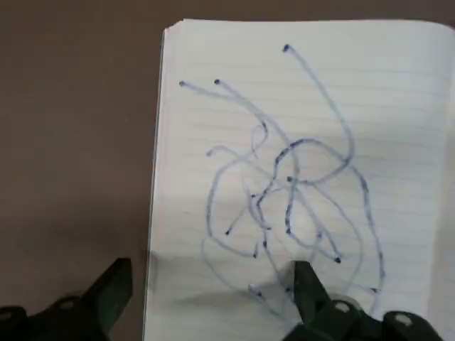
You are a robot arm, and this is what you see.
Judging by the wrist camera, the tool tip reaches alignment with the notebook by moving up.
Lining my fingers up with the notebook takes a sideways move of 1.8 inches right.
